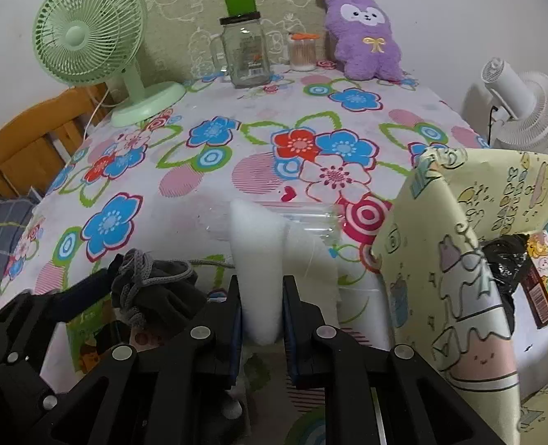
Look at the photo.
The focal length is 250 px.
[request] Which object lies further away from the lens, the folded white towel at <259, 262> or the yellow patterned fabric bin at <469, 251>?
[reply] the folded white towel
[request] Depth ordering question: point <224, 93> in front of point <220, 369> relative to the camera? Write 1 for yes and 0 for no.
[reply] 0
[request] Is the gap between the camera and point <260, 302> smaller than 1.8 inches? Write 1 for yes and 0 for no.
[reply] 0
